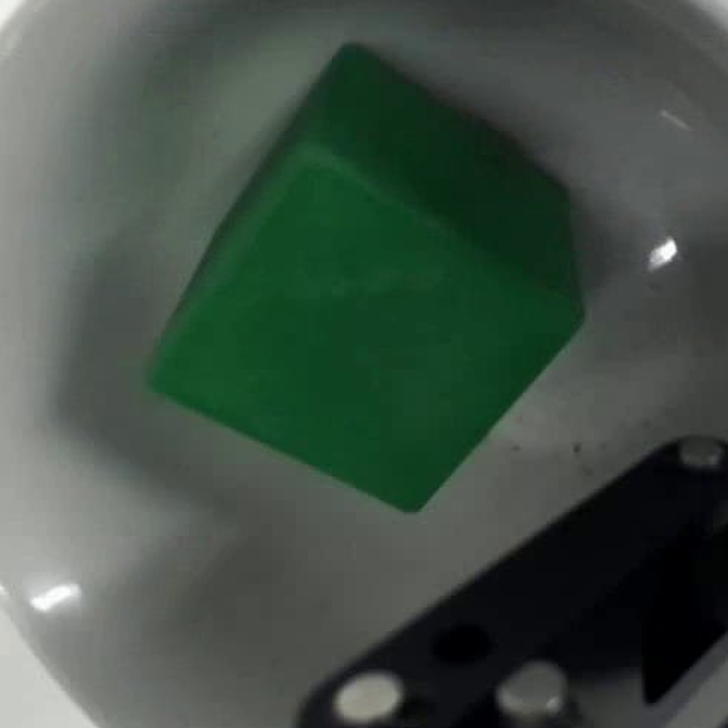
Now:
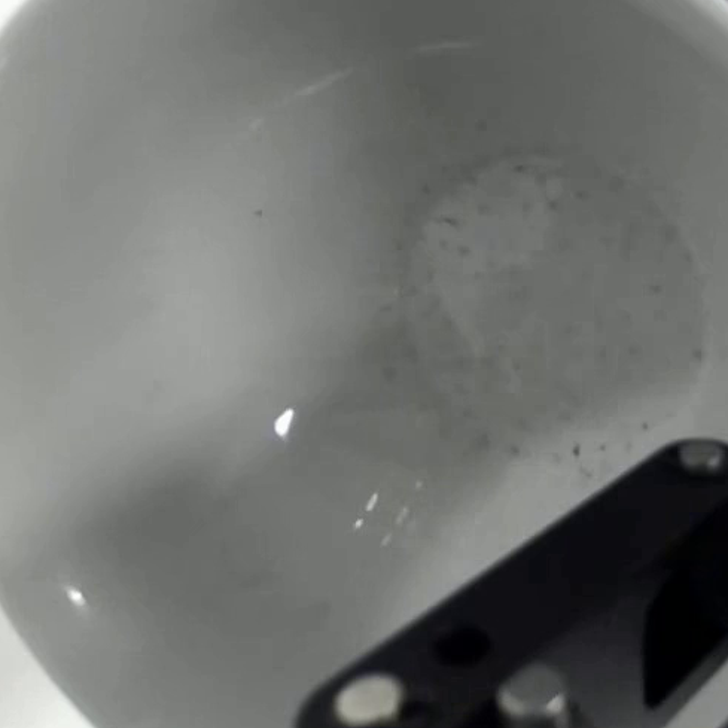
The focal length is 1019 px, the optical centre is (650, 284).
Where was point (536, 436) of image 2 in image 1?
hidden
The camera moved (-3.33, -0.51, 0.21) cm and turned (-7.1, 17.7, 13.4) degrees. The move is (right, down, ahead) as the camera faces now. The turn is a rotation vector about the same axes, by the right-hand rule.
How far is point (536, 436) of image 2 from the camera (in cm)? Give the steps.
Match in image 1: hidden, so can't triangulate
Depth ≈ 23.0 cm
